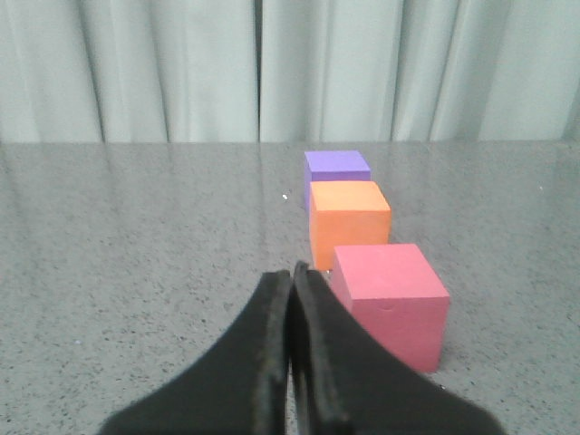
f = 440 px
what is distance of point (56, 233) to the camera 44.5 cm or so.
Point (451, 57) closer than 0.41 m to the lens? Nope
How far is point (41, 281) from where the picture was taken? Maybe 37.4 cm.
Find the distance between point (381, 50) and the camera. It's roughly 65.5 cm from the lens.
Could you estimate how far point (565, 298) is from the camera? It's roughly 35.7 cm from the lens.
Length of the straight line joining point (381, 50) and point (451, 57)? ~10.9 cm
